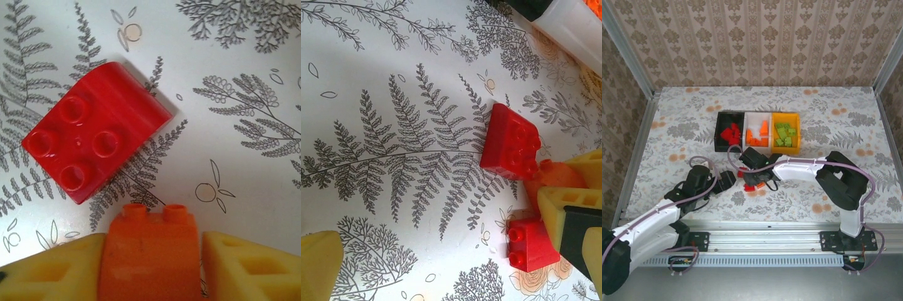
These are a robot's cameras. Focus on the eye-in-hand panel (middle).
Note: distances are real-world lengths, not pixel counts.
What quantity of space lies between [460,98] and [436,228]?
0.082 meters

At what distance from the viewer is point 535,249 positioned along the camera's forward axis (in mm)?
164

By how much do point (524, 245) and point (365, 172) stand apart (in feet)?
0.371

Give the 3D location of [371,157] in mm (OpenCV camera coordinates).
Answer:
(-40, 4, 123)

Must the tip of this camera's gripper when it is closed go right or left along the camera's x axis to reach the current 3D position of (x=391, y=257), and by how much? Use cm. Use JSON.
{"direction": "left", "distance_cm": 3.5}

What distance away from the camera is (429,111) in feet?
0.473

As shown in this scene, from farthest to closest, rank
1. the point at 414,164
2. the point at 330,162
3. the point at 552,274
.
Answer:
the point at 552,274 > the point at 414,164 > the point at 330,162

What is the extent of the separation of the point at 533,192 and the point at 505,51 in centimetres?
10.9

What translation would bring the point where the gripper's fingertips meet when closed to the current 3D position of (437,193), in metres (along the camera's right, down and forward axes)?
(-0.012, -0.010, 0.049)

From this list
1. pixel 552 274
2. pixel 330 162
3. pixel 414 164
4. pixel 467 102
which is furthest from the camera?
pixel 552 274

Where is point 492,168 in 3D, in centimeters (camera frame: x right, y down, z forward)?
(2.6, 1.1, 15.6)

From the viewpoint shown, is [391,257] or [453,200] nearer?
[391,257]

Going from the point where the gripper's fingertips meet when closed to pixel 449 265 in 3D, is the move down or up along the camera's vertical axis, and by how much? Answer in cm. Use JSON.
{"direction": "down", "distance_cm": 3.3}

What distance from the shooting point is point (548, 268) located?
0.194m

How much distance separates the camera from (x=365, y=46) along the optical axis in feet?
0.414

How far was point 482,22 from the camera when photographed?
0.575 ft

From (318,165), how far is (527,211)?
14.5 cm

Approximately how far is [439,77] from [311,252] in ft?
0.368

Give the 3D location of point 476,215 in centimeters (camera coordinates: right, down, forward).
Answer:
(1.6, 4.2, 15.7)

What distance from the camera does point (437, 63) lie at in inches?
5.92

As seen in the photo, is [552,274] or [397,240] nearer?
[397,240]

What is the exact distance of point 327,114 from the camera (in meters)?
0.114

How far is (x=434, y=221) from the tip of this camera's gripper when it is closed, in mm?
49

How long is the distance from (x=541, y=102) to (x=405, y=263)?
16.2 centimetres

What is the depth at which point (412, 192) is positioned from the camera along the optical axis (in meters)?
0.134

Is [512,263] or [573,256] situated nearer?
[573,256]

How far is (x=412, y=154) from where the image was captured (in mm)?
136
